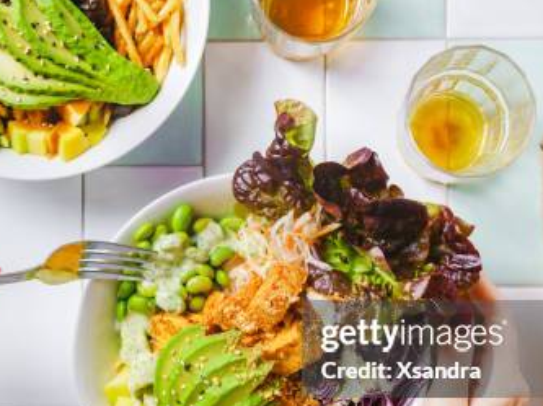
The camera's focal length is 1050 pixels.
### Let's figure out how wide the clear glass tumbler at (468, 113) is. Report lengths in cm. Round it.
7 cm

### How far is the clear glass tumbler at (468, 113) from the metal fork at (44, 273) in cm? Round it.
26 cm

### Give me the range from the camera to the metal fork at (44, 273). Report lengths in cm. Round it.
58 cm

